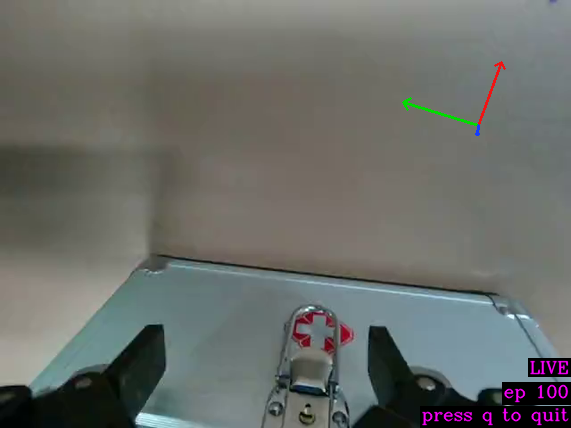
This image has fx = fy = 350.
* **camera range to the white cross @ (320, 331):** 17.4 cm.
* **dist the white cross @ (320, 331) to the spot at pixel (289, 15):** 15.5 cm.
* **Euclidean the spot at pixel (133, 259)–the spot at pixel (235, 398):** 14.4 cm.
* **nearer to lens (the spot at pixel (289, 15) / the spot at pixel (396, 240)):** The spot at pixel (289, 15).
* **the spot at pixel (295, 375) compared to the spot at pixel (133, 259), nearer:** The spot at pixel (295, 375).
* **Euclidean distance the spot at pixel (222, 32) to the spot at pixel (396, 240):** 15.0 cm.
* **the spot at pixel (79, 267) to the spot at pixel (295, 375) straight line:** 19.9 cm.
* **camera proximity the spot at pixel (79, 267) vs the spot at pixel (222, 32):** The spot at pixel (222, 32).
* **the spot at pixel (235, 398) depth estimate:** 14.4 cm.
